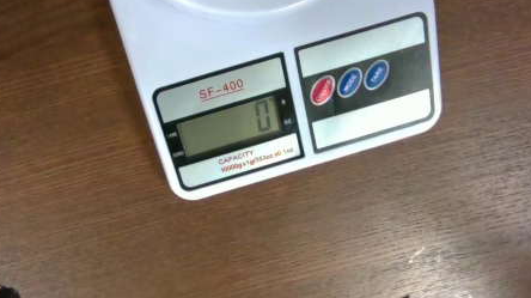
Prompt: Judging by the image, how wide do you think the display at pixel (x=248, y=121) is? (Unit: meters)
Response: 0.017 meters.

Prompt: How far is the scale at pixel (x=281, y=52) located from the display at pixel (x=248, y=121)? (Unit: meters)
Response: 0.038 meters.

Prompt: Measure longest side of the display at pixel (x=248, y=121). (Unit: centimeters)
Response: 5.1 centimeters.

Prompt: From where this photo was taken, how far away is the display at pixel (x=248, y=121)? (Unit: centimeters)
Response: 20.0 centimeters.

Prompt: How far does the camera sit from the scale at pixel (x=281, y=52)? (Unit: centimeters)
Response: 19.1 centimeters.

